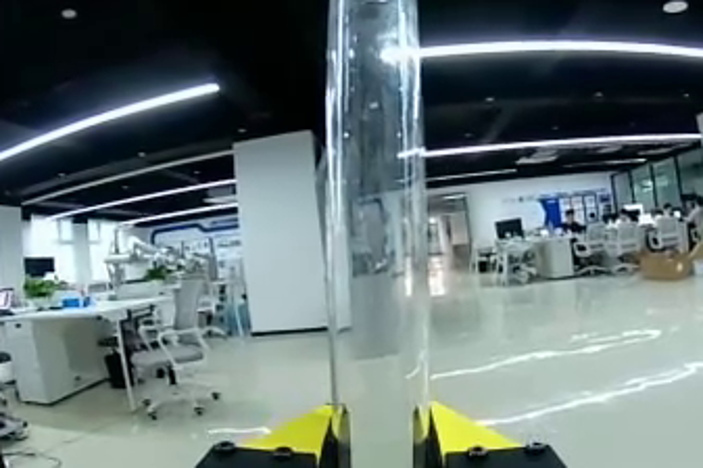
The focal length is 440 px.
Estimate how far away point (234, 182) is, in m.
5.273
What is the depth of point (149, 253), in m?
4.139
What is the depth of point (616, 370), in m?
2.618
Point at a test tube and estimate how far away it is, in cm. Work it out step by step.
Position in the image: (372, 95)
Endpoints: (330, 328), (428, 325)
Apparent size = √((428 − 330)² + (328 − 325)²) = 98 px
Physical size ≈ 2.2 cm
Depth = focal length × physical size / apparent size = 440 × 2.2 / 98 = 9.9 cm
